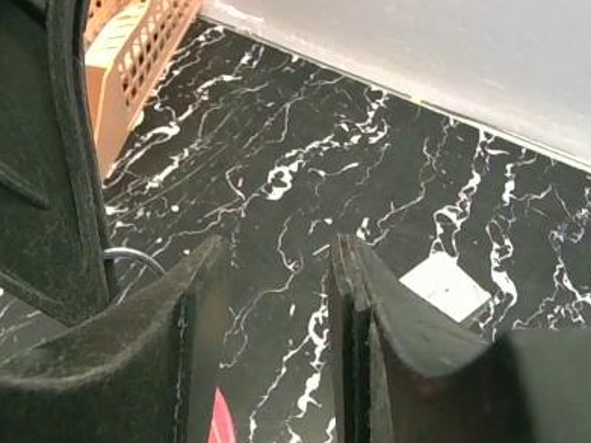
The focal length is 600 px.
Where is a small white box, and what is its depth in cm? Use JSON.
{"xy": [446, 286], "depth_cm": 45.1}
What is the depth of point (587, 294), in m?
0.498
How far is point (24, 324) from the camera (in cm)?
44.1
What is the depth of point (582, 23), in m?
0.547
